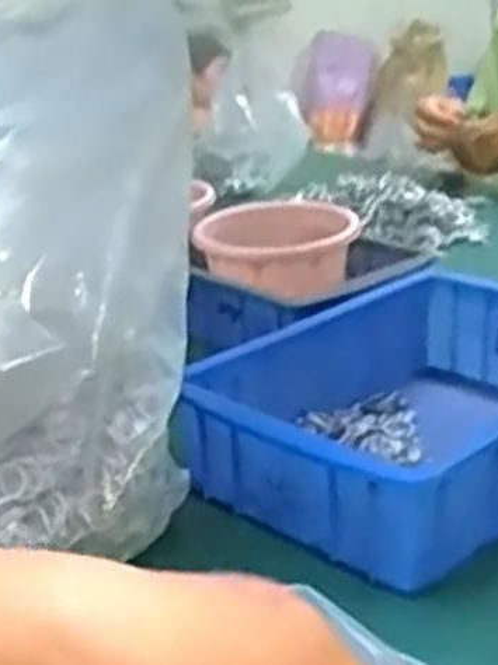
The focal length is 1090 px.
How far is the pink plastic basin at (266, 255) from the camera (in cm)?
98.4
